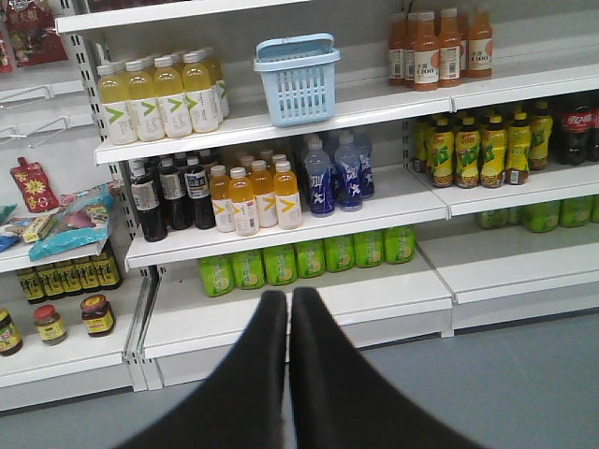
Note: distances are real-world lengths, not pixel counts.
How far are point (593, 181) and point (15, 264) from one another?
1.578 m

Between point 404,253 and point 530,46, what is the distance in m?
0.769

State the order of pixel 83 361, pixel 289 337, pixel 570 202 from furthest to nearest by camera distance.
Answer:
pixel 570 202 > pixel 83 361 > pixel 289 337

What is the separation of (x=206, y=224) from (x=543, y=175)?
3.295 ft

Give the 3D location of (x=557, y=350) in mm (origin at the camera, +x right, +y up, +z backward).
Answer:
(755, -403, -1299)

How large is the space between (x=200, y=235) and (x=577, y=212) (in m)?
1.236

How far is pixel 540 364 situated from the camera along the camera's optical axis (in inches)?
49.63

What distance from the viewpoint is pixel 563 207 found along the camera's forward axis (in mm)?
1550

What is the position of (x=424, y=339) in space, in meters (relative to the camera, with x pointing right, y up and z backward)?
(0.415, -0.404, -1.409)

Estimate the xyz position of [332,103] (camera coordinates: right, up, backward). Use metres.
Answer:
(0.107, 0.246, -1.095)

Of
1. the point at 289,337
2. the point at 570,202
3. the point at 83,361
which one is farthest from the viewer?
the point at 570,202

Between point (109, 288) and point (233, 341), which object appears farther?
point (109, 288)

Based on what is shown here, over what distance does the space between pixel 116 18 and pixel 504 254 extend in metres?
1.293

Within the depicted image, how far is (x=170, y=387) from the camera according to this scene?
1371mm

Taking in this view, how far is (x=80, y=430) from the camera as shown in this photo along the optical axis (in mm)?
1261

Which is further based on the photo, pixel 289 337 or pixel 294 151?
pixel 294 151

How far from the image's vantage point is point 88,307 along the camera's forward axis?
131.8 cm

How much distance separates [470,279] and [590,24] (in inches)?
35.38

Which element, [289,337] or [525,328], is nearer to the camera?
[289,337]

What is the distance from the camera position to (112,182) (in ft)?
4.948

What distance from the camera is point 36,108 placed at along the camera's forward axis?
1.380 metres

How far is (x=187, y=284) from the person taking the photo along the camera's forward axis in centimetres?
155.3

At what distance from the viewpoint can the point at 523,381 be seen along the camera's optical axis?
1.218 m
